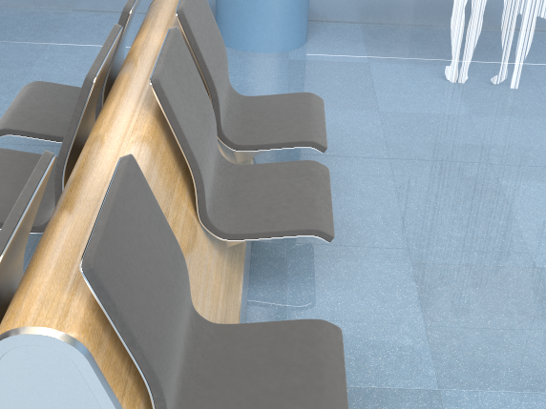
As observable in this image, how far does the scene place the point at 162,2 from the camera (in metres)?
3.47

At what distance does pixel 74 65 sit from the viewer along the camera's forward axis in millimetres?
5014

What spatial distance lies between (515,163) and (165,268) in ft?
8.35

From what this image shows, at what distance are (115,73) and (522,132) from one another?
2179 millimetres

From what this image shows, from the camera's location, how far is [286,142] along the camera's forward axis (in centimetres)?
328

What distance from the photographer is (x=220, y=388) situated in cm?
208

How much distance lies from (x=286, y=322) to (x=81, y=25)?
12.7 feet

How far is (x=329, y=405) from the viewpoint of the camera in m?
2.00

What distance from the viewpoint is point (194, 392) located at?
6.70 feet

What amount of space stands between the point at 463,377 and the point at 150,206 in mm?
1263

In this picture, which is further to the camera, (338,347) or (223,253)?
(223,253)

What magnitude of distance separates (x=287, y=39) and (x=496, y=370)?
10.1ft

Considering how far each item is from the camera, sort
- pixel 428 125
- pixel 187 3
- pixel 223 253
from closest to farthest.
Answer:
pixel 223 253 < pixel 187 3 < pixel 428 125

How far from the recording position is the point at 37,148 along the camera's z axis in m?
4.06

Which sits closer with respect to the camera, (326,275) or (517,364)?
(517,364)

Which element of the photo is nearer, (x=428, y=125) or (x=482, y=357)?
(x=482, y=357)

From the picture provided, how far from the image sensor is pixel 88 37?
544 cm

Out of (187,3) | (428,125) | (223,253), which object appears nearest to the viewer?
(223,253)

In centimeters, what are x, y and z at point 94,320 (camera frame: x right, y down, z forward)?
(-36, 24, 173)

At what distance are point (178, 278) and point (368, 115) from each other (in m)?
2.63

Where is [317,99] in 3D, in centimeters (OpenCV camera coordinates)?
(19, -45, 366)

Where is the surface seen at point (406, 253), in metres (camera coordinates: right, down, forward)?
(0.53, 0.19, 3.36)

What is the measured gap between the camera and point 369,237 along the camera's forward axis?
11.3 feet
